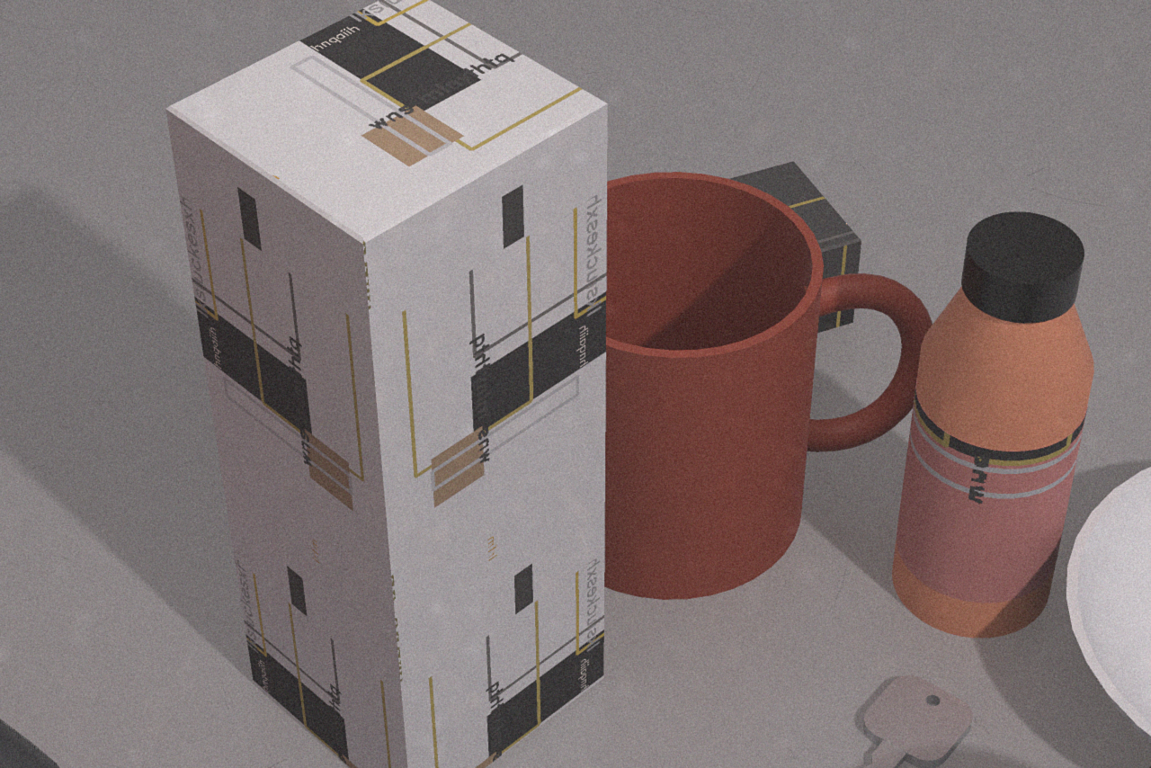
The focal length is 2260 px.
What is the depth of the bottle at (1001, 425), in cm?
59.8
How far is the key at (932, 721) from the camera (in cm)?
61.3
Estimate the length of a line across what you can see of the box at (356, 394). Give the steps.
Actual span ≈ 9.9 cm
Opposite edges: (213, 417), (605, 357)
Span in the image = √((605 - 213)² + (417 - 357)²) = 397 px
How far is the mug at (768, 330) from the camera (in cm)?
66.5
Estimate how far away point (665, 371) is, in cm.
60.1
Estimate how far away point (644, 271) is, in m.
0.678
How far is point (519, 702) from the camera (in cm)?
61.0
